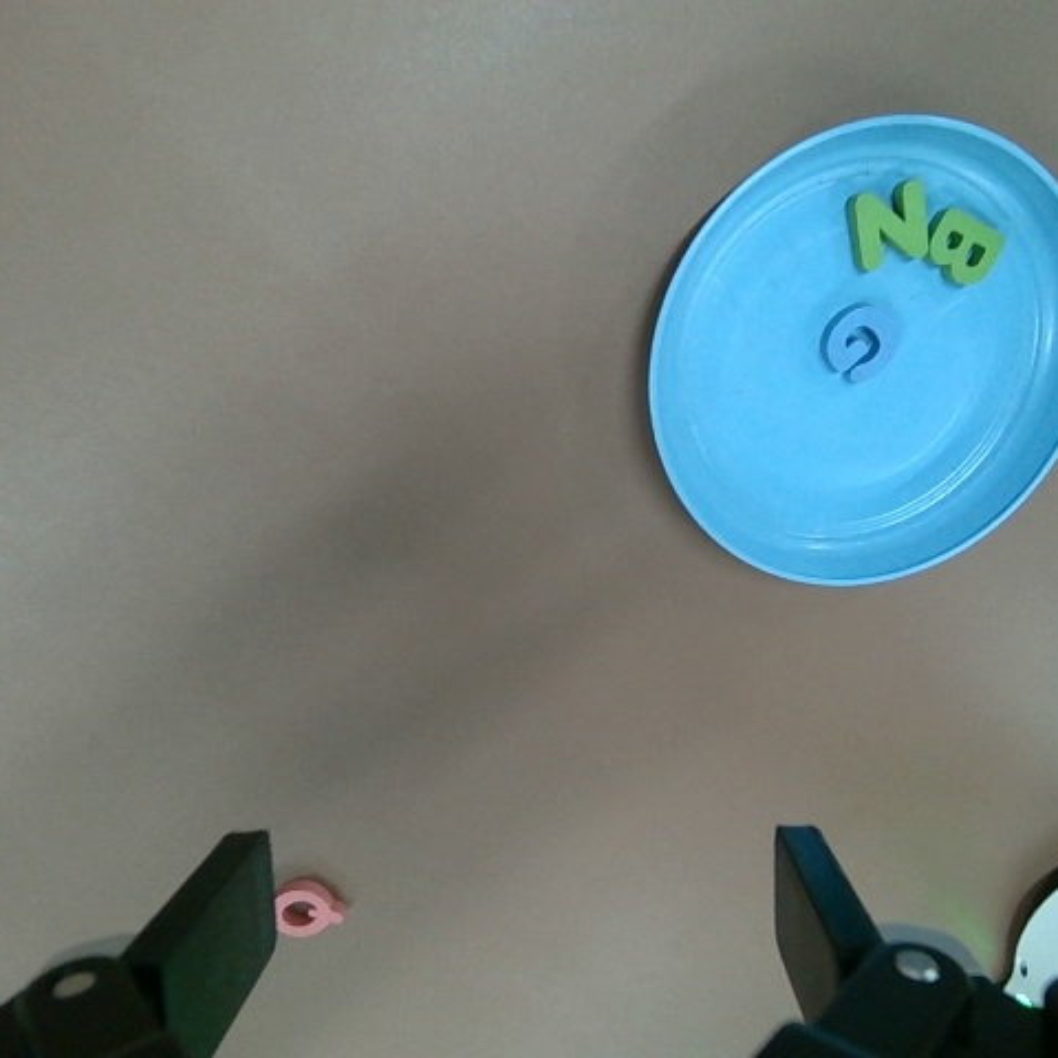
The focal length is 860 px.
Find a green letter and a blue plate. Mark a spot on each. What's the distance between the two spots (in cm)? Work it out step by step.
Green letter: pixel (876, 225), depth ~ 34.8 cm
Blue plate: pixel (862, 406), depth ~ 38.5 cm
Difference across the image ~ 6.9 cm
Depth difference = 38.5 - 34.8 = 3.7 cm
Distance = sqrt(difference across the image**2 + depth difference**2) = sqrt(6.9**2 + 3.7**2) = 7.8 cm
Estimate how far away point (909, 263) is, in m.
0.361
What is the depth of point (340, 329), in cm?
35.0
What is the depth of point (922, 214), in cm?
34.8
